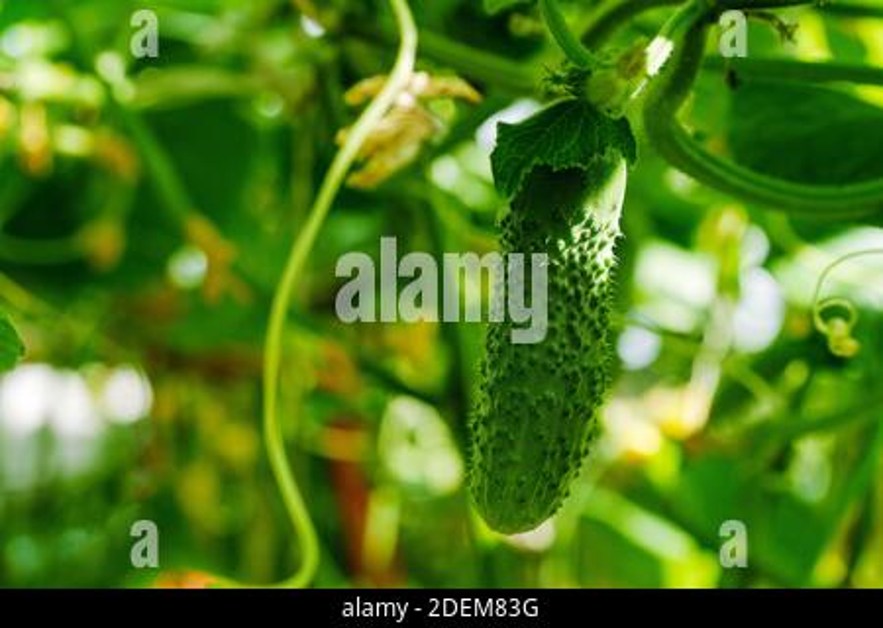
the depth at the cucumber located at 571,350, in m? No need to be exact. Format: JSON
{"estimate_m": 0.58}
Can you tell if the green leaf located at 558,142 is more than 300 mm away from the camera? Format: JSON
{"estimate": true}
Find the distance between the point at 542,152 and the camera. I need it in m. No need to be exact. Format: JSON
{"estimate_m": 0.58}
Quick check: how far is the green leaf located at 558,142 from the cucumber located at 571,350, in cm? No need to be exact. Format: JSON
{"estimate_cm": 5}
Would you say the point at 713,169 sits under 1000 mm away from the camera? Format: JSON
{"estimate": true}
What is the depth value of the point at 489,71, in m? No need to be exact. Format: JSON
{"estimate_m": 0.74}
